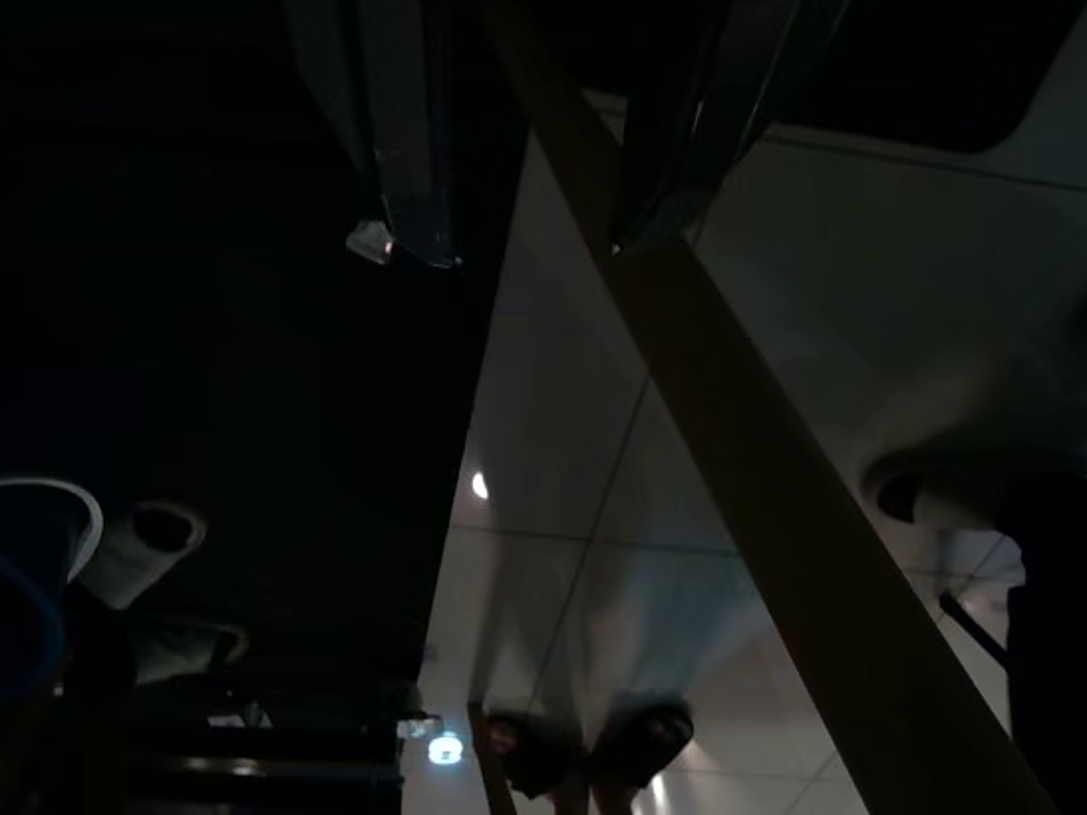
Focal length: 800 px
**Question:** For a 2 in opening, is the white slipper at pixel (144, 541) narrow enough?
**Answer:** No

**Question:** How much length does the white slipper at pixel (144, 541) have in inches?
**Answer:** 6.2

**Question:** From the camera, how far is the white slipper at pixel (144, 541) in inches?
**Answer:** 39.5

